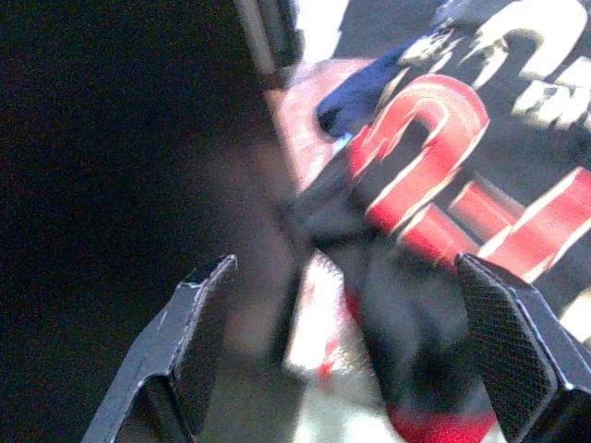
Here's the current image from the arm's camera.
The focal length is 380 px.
the spot at pixel x=157, y=428 distance from viewpoint: 72 millimetres.
camera depth of the spot at pixel x=207, y=384: 87 millimetres.
the spot at pixel x=207, y=384–the spot at pixel x=468, y=289 distance: 73 millimetres.
